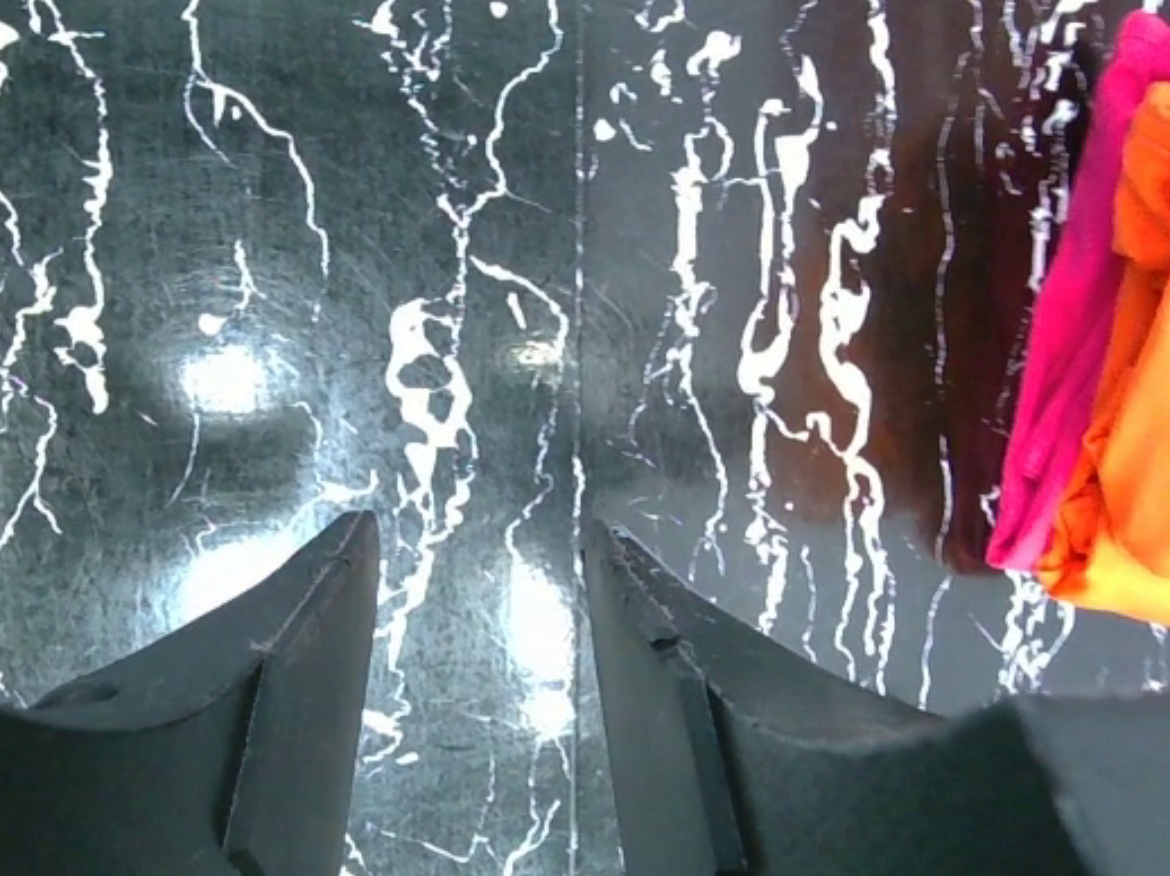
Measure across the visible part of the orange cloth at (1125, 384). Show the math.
True size ≈ 18.4 cm
Edges: (1125, 147), (1125, 612)
Size in pixels = 612 − 147 = 465 px
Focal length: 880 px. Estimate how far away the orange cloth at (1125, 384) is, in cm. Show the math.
Distance = focal length × true size ÷ size in pixels = 880 × 18.4 ÷ 465 = 34.8 cm
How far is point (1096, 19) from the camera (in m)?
0.381
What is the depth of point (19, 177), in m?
0.210
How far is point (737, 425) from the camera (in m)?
0.313
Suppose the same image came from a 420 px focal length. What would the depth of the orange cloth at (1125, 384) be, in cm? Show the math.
Distance = focal length × true size ÷ size in pixels = 420 × 18.4 ÷ 465 = 16.6 cm
